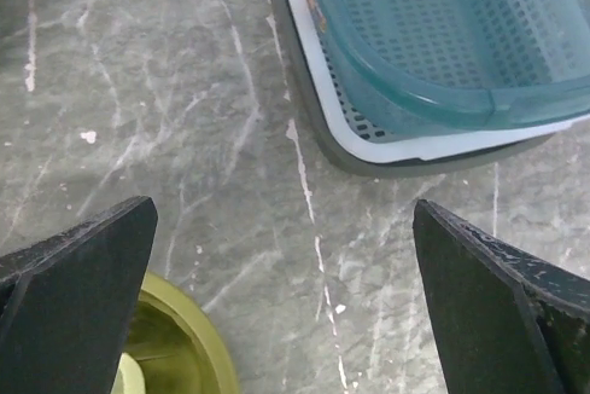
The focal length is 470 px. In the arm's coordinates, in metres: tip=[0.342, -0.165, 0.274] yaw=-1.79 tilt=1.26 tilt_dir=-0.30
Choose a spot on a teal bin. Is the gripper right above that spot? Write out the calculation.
Teal bin: pixel (475, 5)
Going straight down, the gripper lands at: (234, 292)
Error right in the image ≈ 0.237 m
Error up in the image ≈ 0.300 m
Image right, in the arm's axes = (cos(yaw), sin(yaw)) = (cos(-1.79), sin(-1.79)) = (-0.217, -0.976)
Image up, in the arm's axes = (-sin(yaw), cos(yaw)) = (0.976, -0.217)
Move = error right * image right + error up * image up = 0.237 * (-0.217, -0.976) + 0.300 * (0.976, -0.217) = (0.241, -0.296) m
Target = tip + move = (0.342, -0.165) + (0.241, -0.296) = (0.583, -0.461) m
Distance to move = sqrt(0.241^2 + (-0.296)^2) = 0.382 m
Lined up (within 0.02 m)? 0.382 >= 0.02, so no
